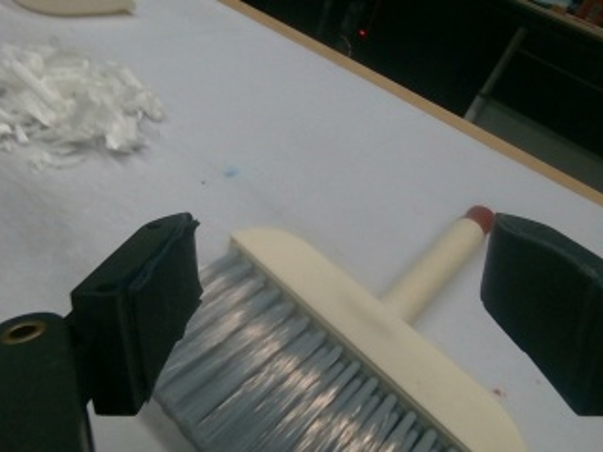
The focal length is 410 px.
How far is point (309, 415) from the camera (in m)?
0.165
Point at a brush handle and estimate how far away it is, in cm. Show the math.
Pixel: (415, 289)
Edge pixels: (428, 248), (454, 273)
Span in the image = √((454 − 428)² + (273 − 248)²) = 36 px
True span ≈ 2.2 cm
Distance from the camera = focal length × true span ÷ span in the image = 410 × 2.2 ÷ 36 = 25.1 cm
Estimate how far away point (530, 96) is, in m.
1.490
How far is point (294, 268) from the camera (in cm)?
21.6
